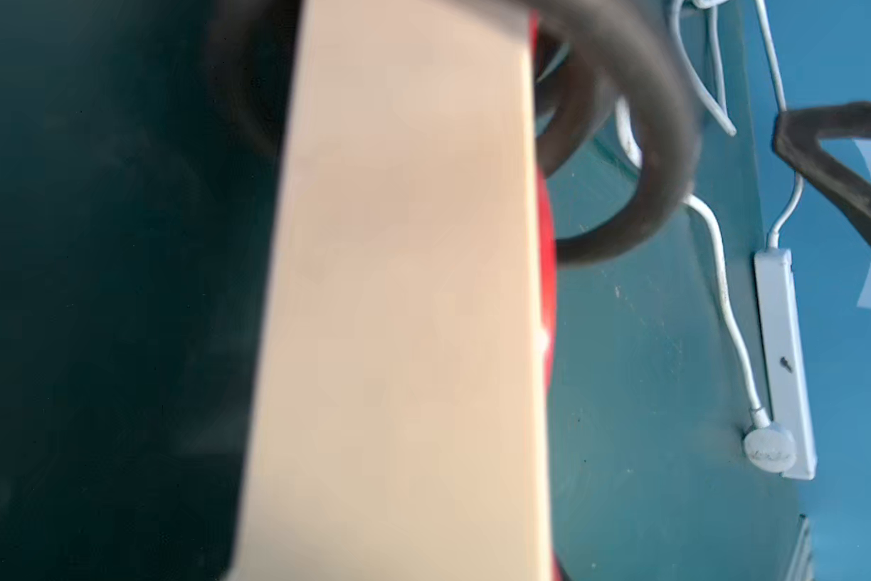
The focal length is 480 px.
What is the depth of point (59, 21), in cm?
8.1
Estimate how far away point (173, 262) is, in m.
0.09
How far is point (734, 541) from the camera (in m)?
0.35
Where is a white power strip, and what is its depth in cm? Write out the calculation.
Position in the image: (776, 288)
Endpoints: (770, 249), (799, 479)
Apparent size = √((799 - 770)² + (479 - 249)²) = 232 px
Physical size ≈ 22.5 cm
Distance from the camera = focal length · physical size / apparent size = 480 · 22.5 / 232 = 46.6 cm
